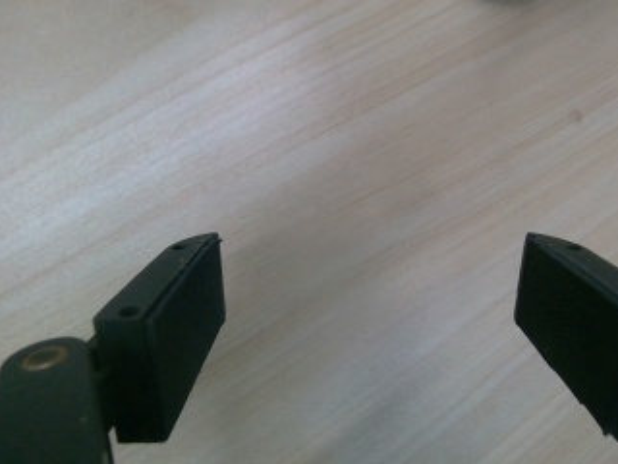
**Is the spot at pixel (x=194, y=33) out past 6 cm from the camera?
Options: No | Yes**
Yes

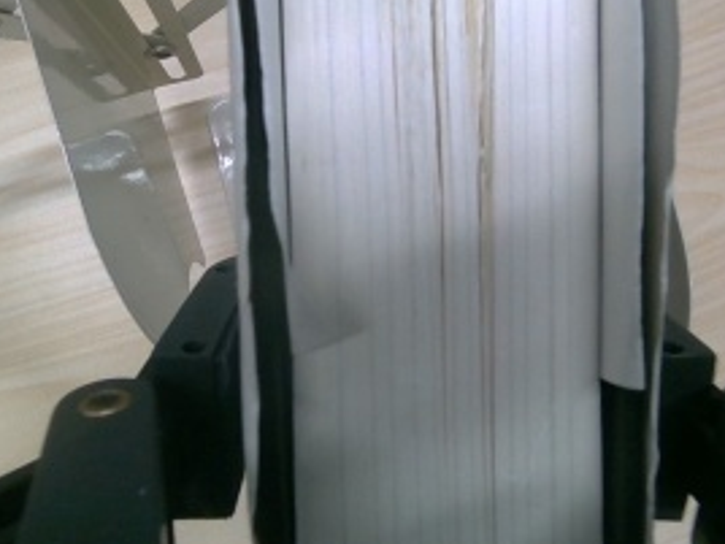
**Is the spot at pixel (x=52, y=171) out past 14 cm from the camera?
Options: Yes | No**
Yes

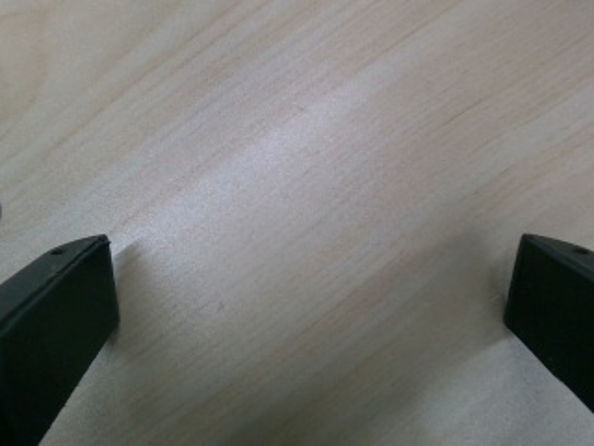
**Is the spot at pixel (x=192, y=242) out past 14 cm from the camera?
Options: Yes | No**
No

